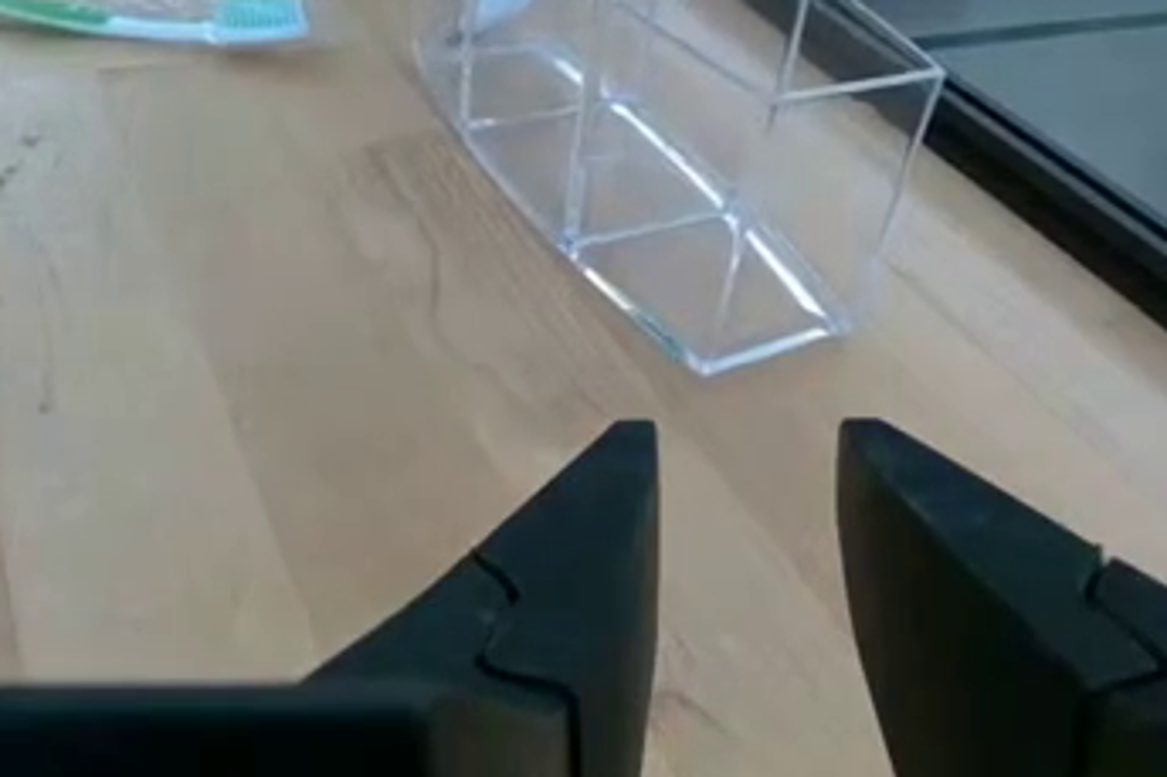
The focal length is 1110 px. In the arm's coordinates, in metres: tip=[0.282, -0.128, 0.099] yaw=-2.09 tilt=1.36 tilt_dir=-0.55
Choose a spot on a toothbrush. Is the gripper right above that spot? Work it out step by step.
Toothbrush: pixel (262, 15)
Going straight down, the gripper lands: below the picture
Offset right in the picture ~ -0.130 m
Offset up in the picture ~ 0.278 m
Picture right, in the arm's axes = (cos(yaw), sin(yaw)) = (cos(-2.09), sin(-2.09)) = (-0.496, -0.868)
Picture up, in the arm's axes = (-sin(yaw), cos(yaw)) = (0.868, -0.496)
Move = offset right * picture right + offset up * picture up = -0.130 * (-0.496, -0.868) + 0.278 * (0.868, -0.496) = (0.306, -0.025) m
New position = tip + move = (0.282, -0.128) + (0.306, -0.025) = (0.588, -0.153) m
Distance to move = sqrt(0.306**2 + (-0.025)**2) = 0.307 m
Lined up (within 0.02 m)? 0.307 >= 0.02, so no
